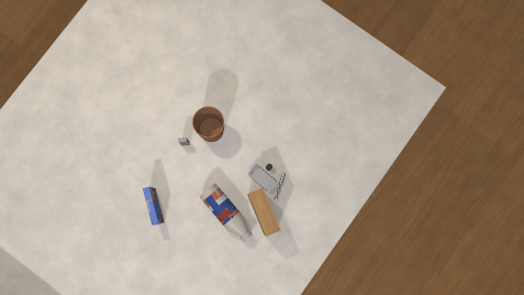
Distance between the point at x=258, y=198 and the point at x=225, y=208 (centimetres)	9.4 cm
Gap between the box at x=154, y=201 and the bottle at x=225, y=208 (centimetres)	10.4 cm
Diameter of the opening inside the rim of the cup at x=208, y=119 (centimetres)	7.1 cm
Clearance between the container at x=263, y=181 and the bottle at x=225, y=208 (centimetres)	7.6 cm
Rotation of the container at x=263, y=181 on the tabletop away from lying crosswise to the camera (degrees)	39 degrees
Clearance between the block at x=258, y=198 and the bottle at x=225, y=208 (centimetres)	2.5 cm
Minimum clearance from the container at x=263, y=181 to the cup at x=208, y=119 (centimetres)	11.0 cm
